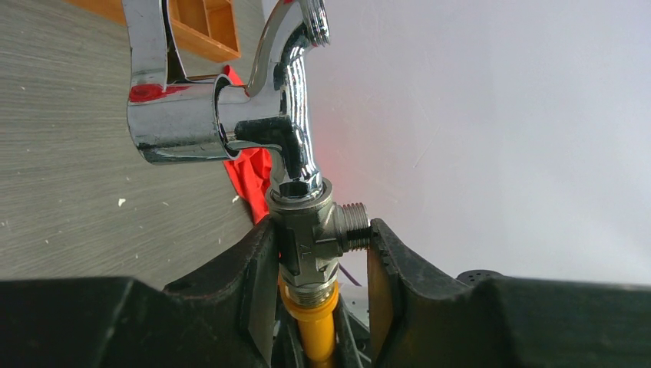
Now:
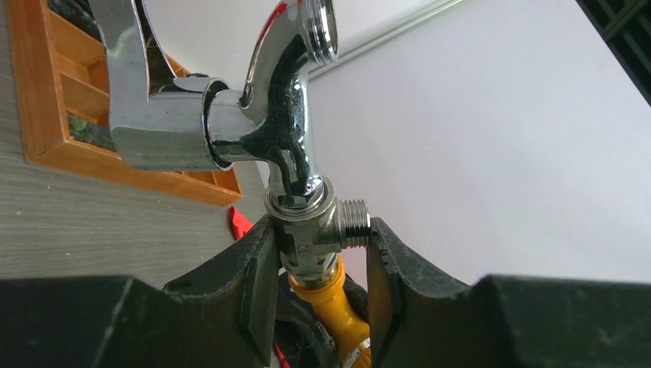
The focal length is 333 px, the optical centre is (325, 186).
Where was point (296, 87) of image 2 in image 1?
moved
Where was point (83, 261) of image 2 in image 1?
[43, 100]
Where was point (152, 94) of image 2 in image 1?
moved
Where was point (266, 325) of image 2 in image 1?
on the gripper
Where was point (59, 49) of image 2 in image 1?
out of view
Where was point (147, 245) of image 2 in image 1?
[122, 93]
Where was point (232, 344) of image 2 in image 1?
on the gripper
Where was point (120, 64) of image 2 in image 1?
moved
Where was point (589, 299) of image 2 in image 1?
on the gripper
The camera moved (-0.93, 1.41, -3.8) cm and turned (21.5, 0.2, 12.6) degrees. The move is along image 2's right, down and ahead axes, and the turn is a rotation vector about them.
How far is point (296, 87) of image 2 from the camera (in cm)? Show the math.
Match in image 1: it moved, so can't triangulate
Depth ≈ 10.1 cm
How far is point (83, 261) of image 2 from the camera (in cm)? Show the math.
Match in image 1: (43, 100)
Lens distortion: small
With the camera's turn undone = (43, 100) rotated by (-21.5, -0.2, -12.6) degrees = (40, 290)
Shift in x = 40 - 83 = -43 px
Pixels from centre = 40 - 325 = -285 px
Depth = (focal length · move right - pixels from centre · move ahead) / shift = (333 · (-0.93) - (-285) · (-3.8)) / (-43) = (-309.69 - 1083) / (-43) = -1392.69 / (-43) = 32.4 cm
